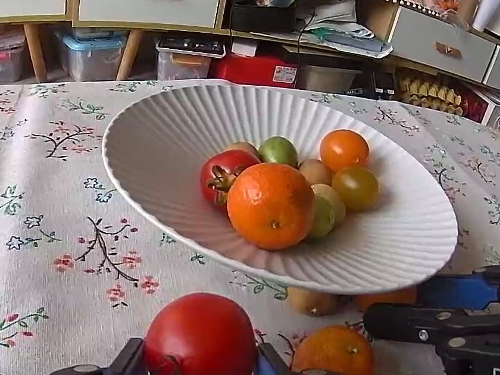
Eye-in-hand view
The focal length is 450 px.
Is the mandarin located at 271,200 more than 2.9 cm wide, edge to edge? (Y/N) Y
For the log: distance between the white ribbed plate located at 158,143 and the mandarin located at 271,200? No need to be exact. 10 cm or so.
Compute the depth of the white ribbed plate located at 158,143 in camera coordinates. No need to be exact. I'd say 26 cm.
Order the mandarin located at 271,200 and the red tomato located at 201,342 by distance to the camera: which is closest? The nearer one is the red tomato.
